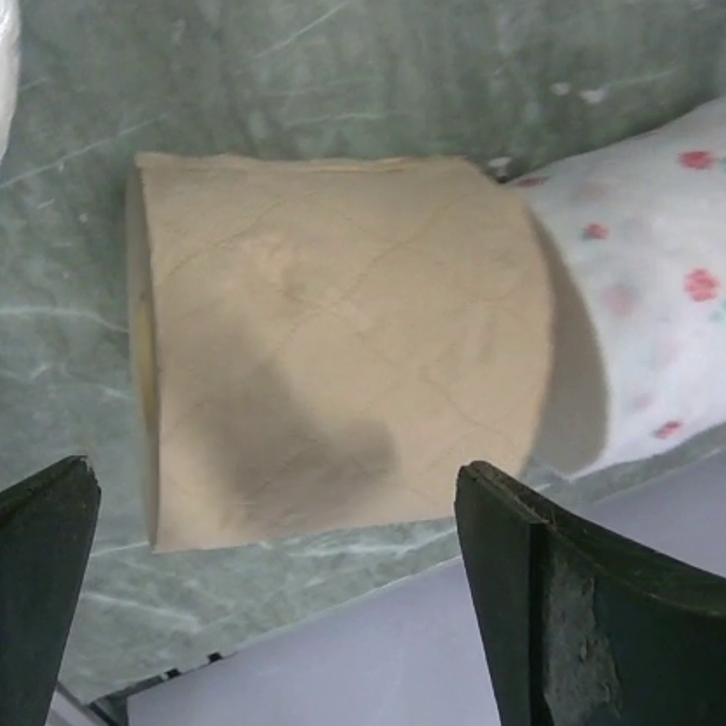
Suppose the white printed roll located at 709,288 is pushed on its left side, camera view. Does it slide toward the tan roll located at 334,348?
no
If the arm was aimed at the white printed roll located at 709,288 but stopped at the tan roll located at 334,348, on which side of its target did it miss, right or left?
left
